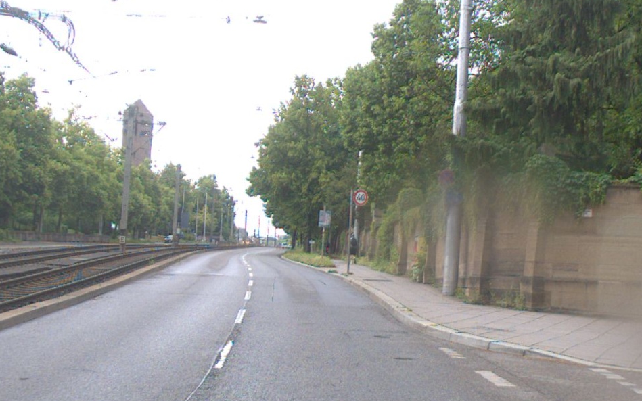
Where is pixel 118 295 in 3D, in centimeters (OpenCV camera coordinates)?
(-438, 198, 2391)

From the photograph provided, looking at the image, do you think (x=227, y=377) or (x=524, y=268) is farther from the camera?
(x=524, y=268)

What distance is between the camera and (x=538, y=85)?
24730 mm

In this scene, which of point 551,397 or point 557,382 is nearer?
point 551,397

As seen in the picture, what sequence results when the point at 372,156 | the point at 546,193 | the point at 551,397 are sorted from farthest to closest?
the point at 372,156
the point at 546,193
the point at 551,397

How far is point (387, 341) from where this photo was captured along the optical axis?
52.4 feet

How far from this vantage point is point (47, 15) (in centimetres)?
2520

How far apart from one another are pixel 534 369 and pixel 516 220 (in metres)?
11.6

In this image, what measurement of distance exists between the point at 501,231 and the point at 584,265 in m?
2.50

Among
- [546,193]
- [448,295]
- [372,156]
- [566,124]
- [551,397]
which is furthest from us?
[372,156]

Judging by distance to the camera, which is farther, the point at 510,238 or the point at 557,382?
the point at 510,238

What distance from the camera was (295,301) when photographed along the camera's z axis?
79.5 ft

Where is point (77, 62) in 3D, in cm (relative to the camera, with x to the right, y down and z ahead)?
(-655, -354, 3003)

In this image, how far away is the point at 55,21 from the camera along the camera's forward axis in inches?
1111

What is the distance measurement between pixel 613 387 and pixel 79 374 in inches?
224

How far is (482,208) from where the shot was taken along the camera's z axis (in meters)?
25.5

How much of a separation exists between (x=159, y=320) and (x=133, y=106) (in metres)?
44.7

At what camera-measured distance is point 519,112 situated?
25903 mm

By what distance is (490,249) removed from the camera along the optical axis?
25.1 m

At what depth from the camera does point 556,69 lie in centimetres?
2410

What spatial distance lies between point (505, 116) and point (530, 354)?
1225 cm

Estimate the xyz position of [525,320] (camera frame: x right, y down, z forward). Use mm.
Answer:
(3838, 2150, 20299)

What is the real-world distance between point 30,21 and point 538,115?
1122cm
